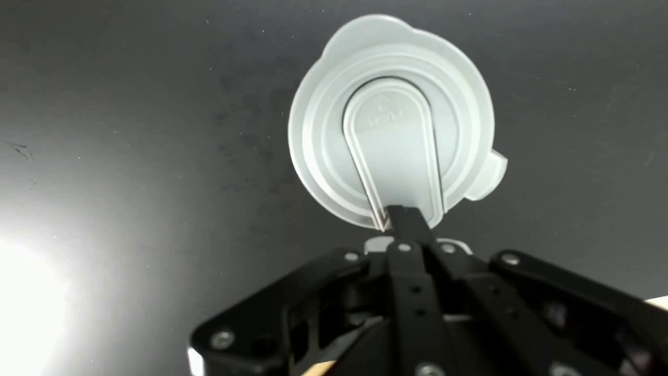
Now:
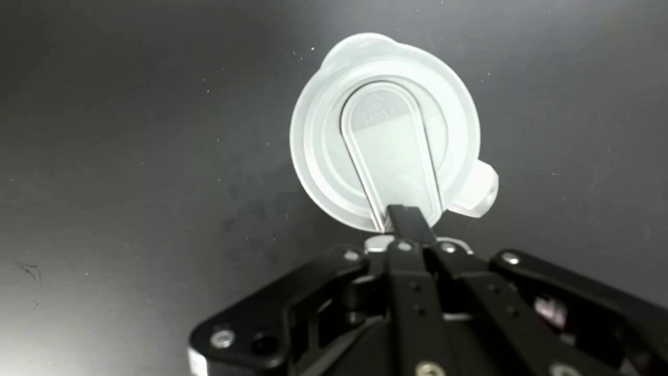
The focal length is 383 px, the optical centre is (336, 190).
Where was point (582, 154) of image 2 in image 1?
[605, 71]
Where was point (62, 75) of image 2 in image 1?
out of view
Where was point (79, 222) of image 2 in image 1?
[63, 105]
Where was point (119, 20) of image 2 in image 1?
out of view
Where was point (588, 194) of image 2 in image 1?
[600, 115]
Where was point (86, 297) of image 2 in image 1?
[82, 180]
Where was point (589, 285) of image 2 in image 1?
on the gripper
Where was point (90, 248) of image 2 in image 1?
[78, 132]
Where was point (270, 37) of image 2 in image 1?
out of view
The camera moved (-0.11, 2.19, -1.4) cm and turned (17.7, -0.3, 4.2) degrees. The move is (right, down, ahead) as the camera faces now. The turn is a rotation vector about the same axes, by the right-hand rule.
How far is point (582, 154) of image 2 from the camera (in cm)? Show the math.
Match in image 1: (605, 71)
Lens distortion: small
Without the rotation = (605, 71) rotated by (-17.7, 0.3, -4.2) degrees = (589, 174)
Disparity in y = 174 - 154 = 20 px
Pixels from centre = 174 - 190 = -16 px
Depth = (focal length × move down - pixels from centre × move ahead) / disparity = (383 × 2.19 - (-16) × (-1.4)) / 20 = (838.77 - 22.4) / 20 = 816.37 / 20 = 40.8 cm
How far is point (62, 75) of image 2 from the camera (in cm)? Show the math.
Match in image 1: out of view, so can't triangulate
Depth by eye ≈ 41.2 cm
